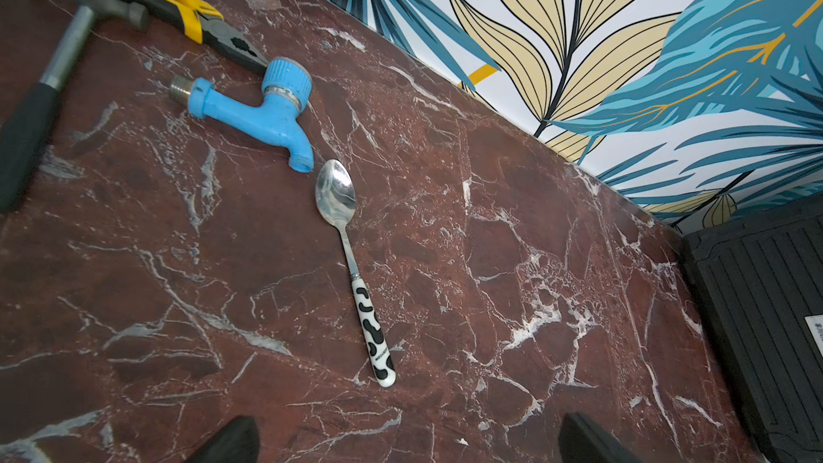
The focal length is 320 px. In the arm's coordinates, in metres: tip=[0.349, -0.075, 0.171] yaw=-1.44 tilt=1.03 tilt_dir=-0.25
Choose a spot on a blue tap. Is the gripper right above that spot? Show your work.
Blue tap: at (268, 121)
Where the gripper would land: (285, 418)
Offset right in the picture ≈ -0.052 m
Offset up in the picture ≈ 0.202 m
Picture right, in the arm's axes = (cos(yaw), sin(yaw)) = (cos(-1.44), sin(-1.44)) = (0.130, -0.991)
Picture up, in the arm's axes = (-sin(yaw), cos(yaw)) = (0.991, 0.130)
Move = offset right × picture right + offset up × picture up = -0.052 × (0.130, -0.991) + 0.202 × (0.991, 0.130) = (0.193, 0.078) m
Target = tip + move = (0.349, -0.075) + (0.193, 0.078) = (0.542, 0.003) m
Distance to move = √(0.193² + 0.078²) = 0.208 m
Lined up (within 0.02 m)? 0.208 ≥ 0.02, so no
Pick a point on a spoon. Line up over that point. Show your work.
Spoon: at (335, 191)
Where the gripper would land: (285, 418)
Offset right in the picture ≈ 0.009 m
Offset up in the picture ≈ 0.162 m
Picture right, in the arm's axes = (cos(yaw), sin(yaw)) = (cos(-1.44), sin(-1.44)) = (0.130, -0.991)
Picture up, in the arm's axes = (-sin(yaw), cos(yaw)) = (0.991, 0.130)
Move = offset right × picture right + offset up × picture up = 0.009 × (0.130, -0.991) + 0.162 × (0.991, 0.130) = (0.162, 0.012) m
Target = tip + move = (0.349, -0.075) + (0.162, 0.012) = (0.511, -0.063) m
Distance to move = √(0.162² + 0.012²) = 0.162 m
Lined up before the move (within 0.02 m)? 0.162 ≥ 0.02, so no
